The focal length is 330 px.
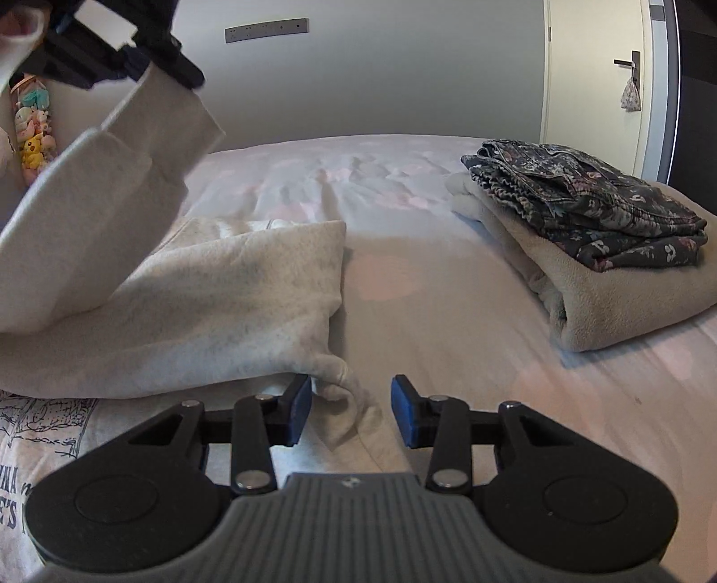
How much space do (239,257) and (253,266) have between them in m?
0.017

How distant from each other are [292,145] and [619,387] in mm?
952

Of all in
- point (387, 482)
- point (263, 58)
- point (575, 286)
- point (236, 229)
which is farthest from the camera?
point (263, 58)

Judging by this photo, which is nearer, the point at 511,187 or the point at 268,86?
the point at 511,187

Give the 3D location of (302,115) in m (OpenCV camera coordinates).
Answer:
(-0.265, -0.994, 1.558)

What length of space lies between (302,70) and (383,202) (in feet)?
4.875

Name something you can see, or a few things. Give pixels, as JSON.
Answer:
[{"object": "sweatshirt", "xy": [215, 304]}]

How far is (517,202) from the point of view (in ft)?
0.853

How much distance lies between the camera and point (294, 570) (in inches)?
1.40

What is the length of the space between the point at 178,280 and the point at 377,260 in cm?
18.0

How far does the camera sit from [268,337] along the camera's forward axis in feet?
0.587

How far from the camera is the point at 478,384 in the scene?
0.632 ft

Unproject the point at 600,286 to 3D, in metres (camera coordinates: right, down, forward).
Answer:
(0.178, -0.012, 0.194)

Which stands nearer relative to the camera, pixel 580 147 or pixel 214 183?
pixel 214 183

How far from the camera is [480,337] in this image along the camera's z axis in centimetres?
22.7

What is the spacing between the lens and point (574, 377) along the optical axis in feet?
0.622

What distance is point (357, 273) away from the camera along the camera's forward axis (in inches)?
11.70

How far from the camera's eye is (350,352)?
0.720 ft
